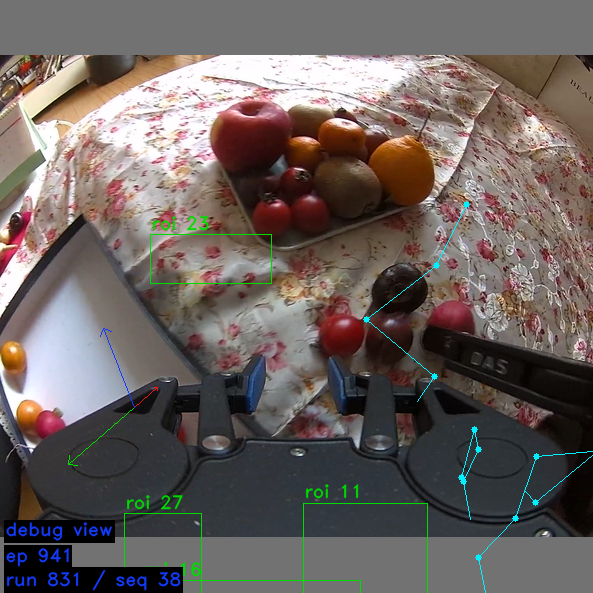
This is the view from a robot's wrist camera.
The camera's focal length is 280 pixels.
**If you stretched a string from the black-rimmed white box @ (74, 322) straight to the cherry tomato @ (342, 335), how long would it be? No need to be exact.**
Around 10 inches.

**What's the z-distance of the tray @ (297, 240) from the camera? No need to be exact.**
Around 9 inches.

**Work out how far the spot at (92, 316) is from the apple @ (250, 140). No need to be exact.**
Around 9 inches.

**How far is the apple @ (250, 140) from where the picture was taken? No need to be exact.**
Around 8 inches.

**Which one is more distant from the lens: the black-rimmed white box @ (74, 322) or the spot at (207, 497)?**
The black-rimmed white box @ (74, 322).

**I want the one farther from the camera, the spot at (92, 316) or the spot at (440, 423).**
The spot at (92, 316).

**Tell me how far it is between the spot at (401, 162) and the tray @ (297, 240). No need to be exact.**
Around 5 inches.

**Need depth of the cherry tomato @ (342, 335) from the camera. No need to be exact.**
Around 7 inches.

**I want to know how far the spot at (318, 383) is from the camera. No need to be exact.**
Around 7 inches.

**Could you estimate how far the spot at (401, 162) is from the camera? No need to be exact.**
Around 8 inches.

